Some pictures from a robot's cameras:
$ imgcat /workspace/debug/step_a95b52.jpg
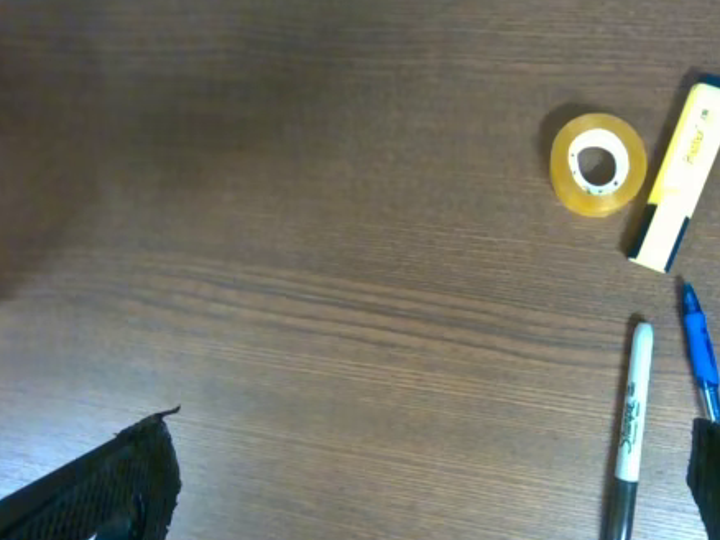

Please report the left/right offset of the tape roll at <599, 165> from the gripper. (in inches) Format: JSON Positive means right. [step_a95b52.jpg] {"right_in": 3.7}
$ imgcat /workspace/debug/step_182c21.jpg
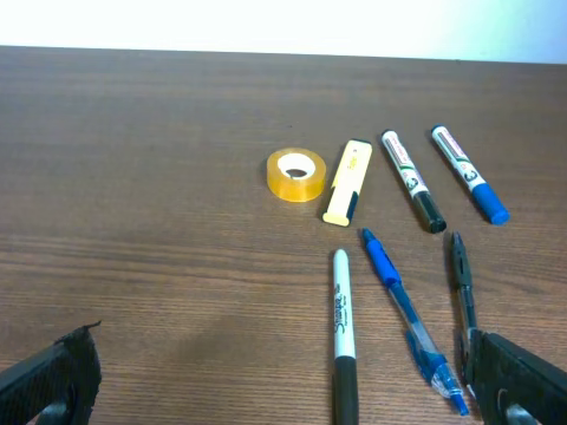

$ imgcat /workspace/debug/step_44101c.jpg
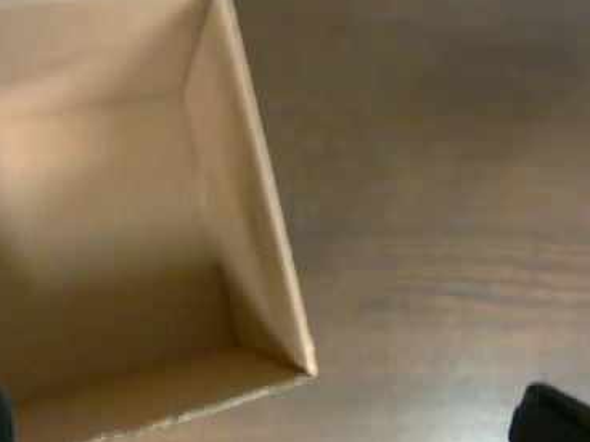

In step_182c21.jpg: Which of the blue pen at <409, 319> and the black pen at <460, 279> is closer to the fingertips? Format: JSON {"result": "blue pen"}
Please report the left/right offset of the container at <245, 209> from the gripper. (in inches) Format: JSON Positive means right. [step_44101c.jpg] {"right_in": -0.4}
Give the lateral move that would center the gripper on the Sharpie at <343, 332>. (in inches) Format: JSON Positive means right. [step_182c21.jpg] {"right_in": 1.3}
